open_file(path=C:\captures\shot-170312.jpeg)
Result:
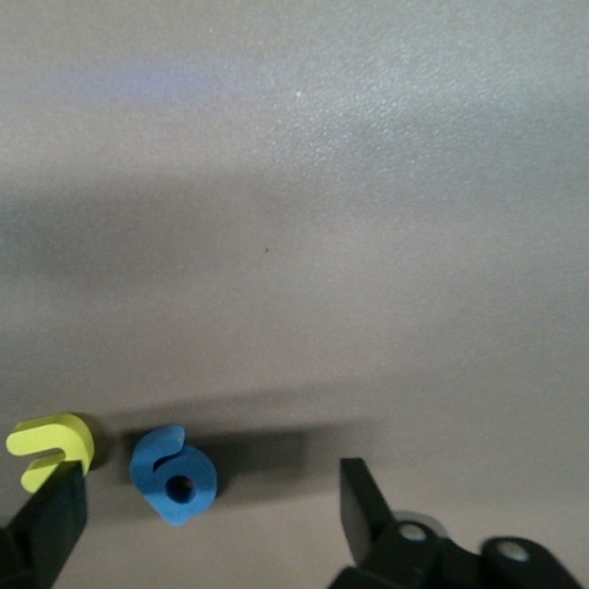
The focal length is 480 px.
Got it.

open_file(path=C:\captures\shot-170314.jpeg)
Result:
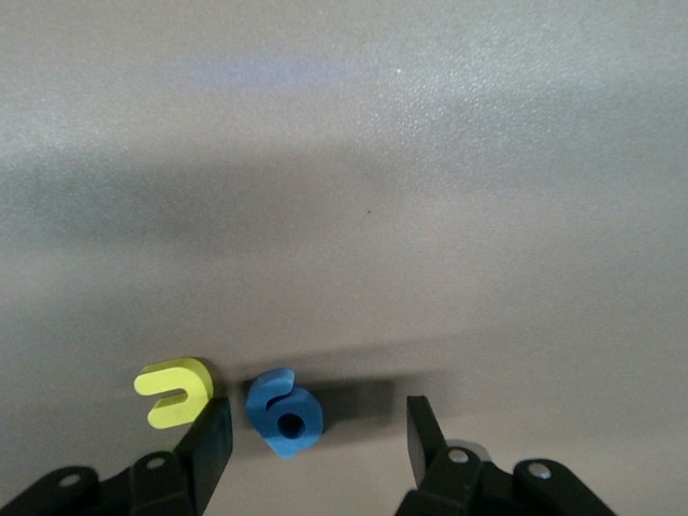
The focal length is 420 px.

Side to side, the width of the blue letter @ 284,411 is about 24 millimeters.
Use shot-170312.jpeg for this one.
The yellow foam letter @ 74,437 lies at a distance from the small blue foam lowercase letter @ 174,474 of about 35 millimeters.
